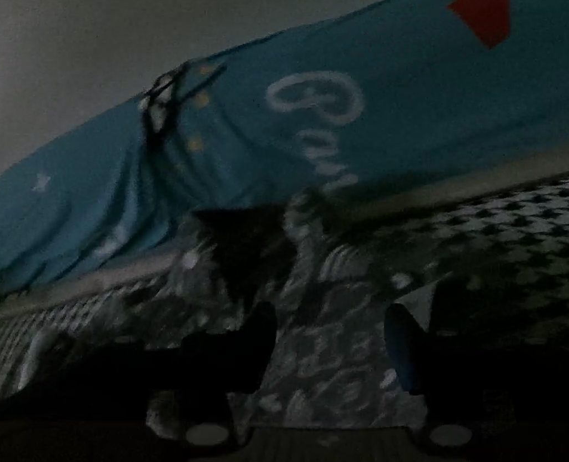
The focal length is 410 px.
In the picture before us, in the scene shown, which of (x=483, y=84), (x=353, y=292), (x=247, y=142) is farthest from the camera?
(x=247, y=142)

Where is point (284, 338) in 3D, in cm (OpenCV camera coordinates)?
(-0.1, 7.2, 27.2)

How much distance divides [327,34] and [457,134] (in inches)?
5.91

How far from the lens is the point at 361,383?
22.1cm

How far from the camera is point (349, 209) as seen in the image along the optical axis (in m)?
0.379

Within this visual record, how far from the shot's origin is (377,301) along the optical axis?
0.864 ft

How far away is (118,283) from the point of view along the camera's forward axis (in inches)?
18.11

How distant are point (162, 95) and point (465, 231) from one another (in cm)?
31.9

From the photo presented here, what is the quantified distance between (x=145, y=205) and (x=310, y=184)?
183 millimetres

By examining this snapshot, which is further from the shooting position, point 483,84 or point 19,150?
point 19,150

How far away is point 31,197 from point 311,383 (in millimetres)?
459

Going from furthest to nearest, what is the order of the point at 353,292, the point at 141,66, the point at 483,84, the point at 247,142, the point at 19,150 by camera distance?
the point at 19,150, the point at 141,66, the point at 247,142, the point at 483,84, the point at 353,292

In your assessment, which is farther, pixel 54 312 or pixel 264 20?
pixel 54 312

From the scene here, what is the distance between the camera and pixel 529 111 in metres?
0.317

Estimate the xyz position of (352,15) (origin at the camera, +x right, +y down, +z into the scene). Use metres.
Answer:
(0.059, -0.200, 0.346)

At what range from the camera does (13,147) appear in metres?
0.538

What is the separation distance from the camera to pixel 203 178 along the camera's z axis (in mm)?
413

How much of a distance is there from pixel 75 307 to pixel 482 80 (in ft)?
1.707

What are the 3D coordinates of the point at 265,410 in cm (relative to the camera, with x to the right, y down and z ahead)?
(-1.3, 10.8, 23.5)

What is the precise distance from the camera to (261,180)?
400 mm

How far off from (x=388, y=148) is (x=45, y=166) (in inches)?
16.54

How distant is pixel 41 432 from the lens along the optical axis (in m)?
0.057

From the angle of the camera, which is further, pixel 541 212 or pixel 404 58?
pixel 404 58
